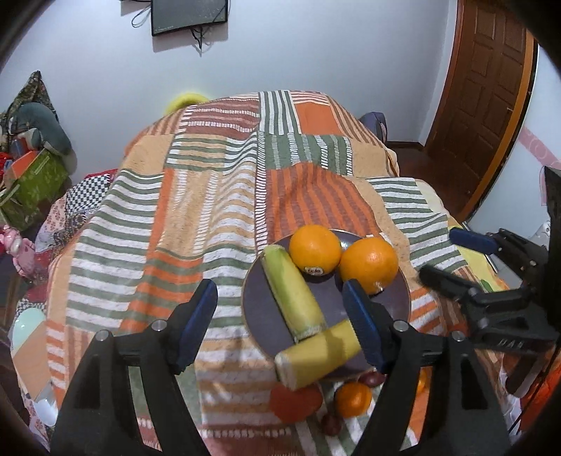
Q: The dark plate at pixel 256,302 vs the red-orange fruit at pixel 296,402: is the first one farther from the camera? (Y/N)
A: Y
Q: The yellow banana at pixel 316,354 vs the striped blanket at pixel 210,196: is the first one farther from the camera? (Y/N)
A: N
Q: The pale green banana at pixel 293,295 vs the small orange fruit at pixel 352,399: is the first one farther from the camera? (Y/N)
A: Y
Q: The surface at 280,383 vs the surface at 393,114: is the first one farther from the camera? (Y/N)
A: N
Q: The surface at 248,268 vs the surface at 413,99: is the first one farther from the camera? (Y/N)
A: N
Q: The surface at 189,212 vs the surface at 352,280: is the first one farther from the camera? (Y/N)
A: Y
Q: What's the length of the vector from the dark plate at pixel 256,302 to the striped blanket at pixel 210,196? Use mm.
A: 206 mm
